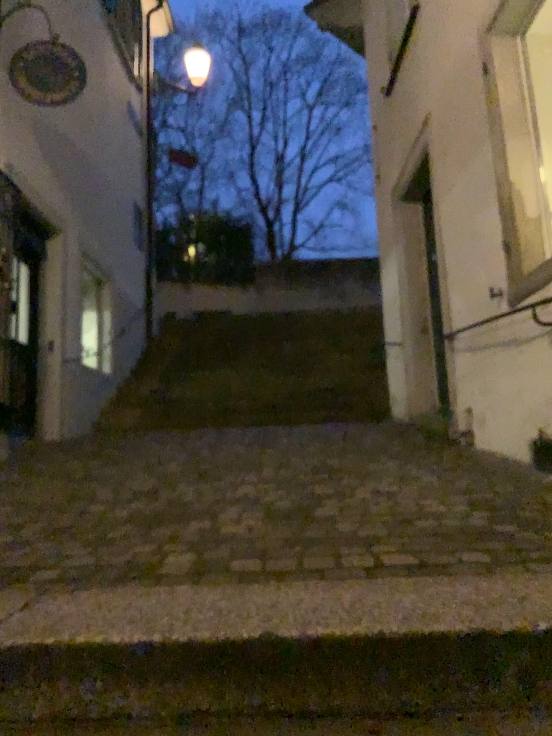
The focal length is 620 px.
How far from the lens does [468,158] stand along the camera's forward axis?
401 centimetres

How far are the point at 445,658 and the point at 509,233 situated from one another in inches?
109

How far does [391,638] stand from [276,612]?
258mm

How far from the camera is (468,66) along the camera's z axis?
3836mm

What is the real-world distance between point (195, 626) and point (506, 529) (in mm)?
1123

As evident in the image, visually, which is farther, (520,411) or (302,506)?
(520,411)

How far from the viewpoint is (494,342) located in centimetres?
372

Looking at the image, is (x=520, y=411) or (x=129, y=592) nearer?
(x=129, y=592)

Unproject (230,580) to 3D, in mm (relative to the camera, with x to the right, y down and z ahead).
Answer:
(-114, 561, 1576)

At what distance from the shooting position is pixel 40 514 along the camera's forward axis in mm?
2512

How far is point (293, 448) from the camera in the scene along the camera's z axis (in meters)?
4.09

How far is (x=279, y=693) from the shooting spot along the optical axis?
123 centimetres

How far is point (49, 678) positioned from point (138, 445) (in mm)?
3317

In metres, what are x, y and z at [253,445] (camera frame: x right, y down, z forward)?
(-0.15, 0.59, 4.30)

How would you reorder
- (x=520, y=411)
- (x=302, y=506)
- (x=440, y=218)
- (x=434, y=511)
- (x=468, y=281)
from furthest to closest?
(x=440, y=218) > (x=468, y=281) > (x=520, y=411) > (x=302, y=506) > (x=434, y=511)

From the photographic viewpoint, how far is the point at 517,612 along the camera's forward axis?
1277 millimetres

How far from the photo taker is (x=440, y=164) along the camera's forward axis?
447 centimetres

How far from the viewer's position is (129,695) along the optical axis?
4.06 feet

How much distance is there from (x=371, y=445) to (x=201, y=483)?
1462 mm

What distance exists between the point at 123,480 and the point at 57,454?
1.33 m

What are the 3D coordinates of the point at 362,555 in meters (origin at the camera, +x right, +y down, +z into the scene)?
(0.25, 0.55, 1.76)

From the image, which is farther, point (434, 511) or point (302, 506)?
point (302, 506)

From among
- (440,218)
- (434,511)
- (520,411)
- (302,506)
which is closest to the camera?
(434,511)
